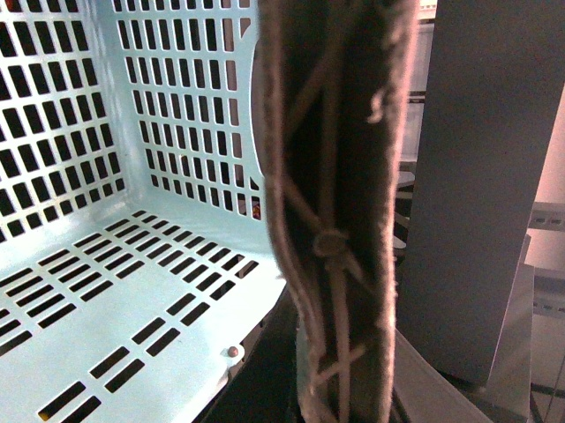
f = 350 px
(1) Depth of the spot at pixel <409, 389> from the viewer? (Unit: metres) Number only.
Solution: 0.066
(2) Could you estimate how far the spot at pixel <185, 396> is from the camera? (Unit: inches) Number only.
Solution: 7.8
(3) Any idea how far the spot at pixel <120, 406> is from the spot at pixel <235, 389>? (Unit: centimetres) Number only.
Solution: 17.1
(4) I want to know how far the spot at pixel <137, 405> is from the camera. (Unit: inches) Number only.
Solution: 7.6
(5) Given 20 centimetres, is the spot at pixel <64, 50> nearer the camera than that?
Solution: No
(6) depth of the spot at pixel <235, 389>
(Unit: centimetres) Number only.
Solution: 6.2
